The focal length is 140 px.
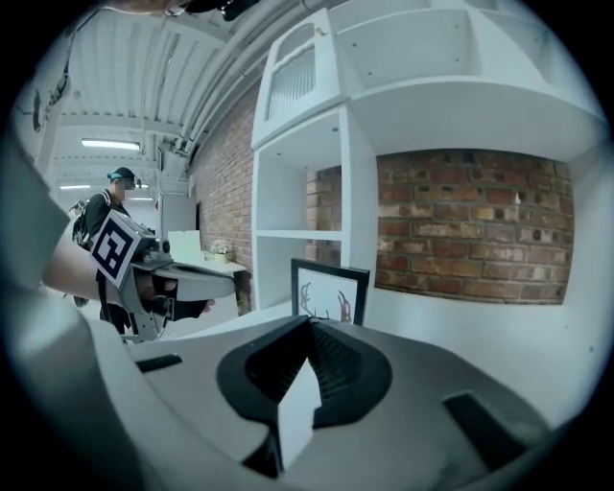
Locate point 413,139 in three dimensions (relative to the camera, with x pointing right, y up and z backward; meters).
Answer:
(0.278, 0.266, -0.277)

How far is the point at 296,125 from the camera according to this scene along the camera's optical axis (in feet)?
0.909

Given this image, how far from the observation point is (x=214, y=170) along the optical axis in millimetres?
1494

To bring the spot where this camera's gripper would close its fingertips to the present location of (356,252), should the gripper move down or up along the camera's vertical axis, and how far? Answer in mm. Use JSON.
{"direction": "up", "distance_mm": 34}

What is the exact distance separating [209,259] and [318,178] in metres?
1.184

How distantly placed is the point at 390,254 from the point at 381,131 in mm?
377

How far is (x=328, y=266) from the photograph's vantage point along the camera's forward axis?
23.9 cm

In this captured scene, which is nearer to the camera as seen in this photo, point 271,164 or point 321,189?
point 271,164

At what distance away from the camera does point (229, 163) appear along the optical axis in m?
1.205

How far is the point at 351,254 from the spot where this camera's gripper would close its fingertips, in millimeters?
153

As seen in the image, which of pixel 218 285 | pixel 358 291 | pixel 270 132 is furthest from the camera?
pixel 270 132

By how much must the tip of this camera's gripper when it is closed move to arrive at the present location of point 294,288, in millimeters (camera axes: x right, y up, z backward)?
(-20, -44, -189)

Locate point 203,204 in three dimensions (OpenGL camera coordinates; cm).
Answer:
(-146.2, 52.8, -177.0)

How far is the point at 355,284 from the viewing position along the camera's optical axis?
0.211 m

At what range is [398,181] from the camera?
0.424 metres

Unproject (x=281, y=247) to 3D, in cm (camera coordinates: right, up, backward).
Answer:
(-8.2, -2.0, -46.6)

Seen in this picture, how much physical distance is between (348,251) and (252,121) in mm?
1355

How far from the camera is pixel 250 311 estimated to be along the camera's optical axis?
108.9 cm

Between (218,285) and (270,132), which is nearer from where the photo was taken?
(218,285)

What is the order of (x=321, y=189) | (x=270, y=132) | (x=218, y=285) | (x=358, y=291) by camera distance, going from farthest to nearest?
(x=321, y=189) → (x=270, y=132) → (x=358, y=291) → (x=218, y=285)

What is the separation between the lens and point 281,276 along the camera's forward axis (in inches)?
18.59

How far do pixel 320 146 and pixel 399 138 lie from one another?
0.210 meters

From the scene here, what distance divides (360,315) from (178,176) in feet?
15.399

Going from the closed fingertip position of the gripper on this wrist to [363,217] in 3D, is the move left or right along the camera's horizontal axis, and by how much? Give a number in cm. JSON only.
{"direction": "right", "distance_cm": 11.8}

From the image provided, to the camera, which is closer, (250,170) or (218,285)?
(218,285)

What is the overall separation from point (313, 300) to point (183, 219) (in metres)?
2.398

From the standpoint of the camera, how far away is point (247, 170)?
3.282 feet
